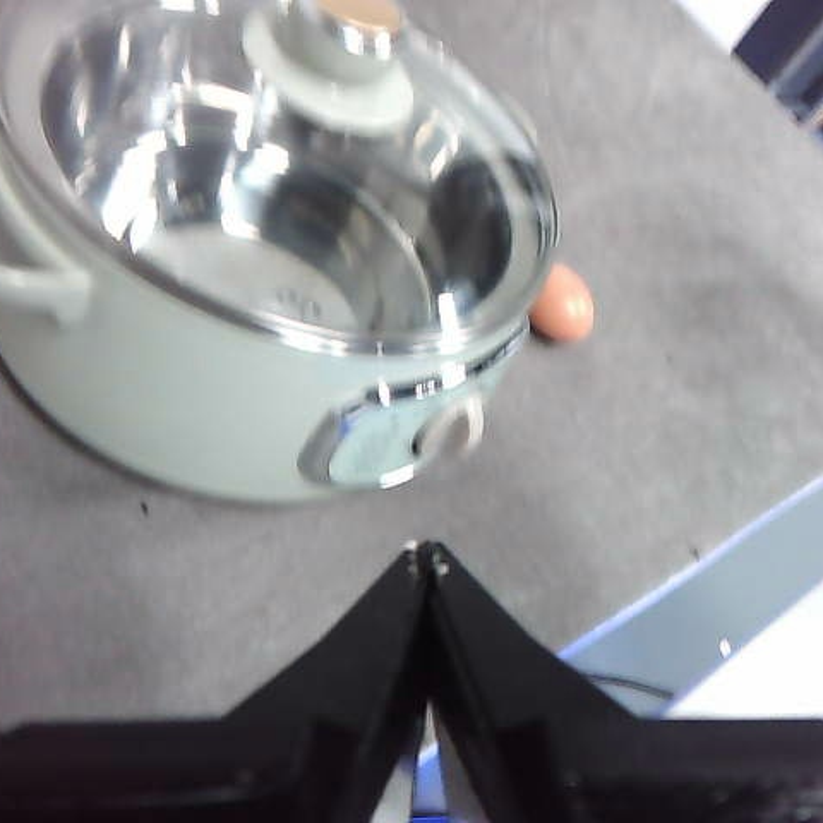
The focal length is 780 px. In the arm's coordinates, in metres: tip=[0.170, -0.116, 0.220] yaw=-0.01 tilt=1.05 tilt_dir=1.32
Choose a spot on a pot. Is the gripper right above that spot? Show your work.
Pot: at (189, 360)
Where the gripper would land: (203, 812)
Offset right in the image ≈ -0.045 m
Offset up in the image ≈ 0.120 m
Image right, in the arm's axes = (cos(yaw), sin(yaw)) = (cos(-0.01), sin(-0.01)) = (1.000, -0.010)
Image up, in the arm's axes = (-sin(yaw), cos(yaw)) = (0.010, 1.000)
Move = offset right × image right + offset up × image up = -0.045 × (1.000, -0.010) + 0.120 × (0.010, 1.000) = (-0.044, 0.120) m
New position = tip + move = (0.170, -0.116) + (-0.044, 0.120) = (0.126, 0.004) m
Length of the move = √((-0.044)² + 0.120²) = 0.128 m
Lined up (within 0.02 m)? 0.128 ≥ 0.02, so no
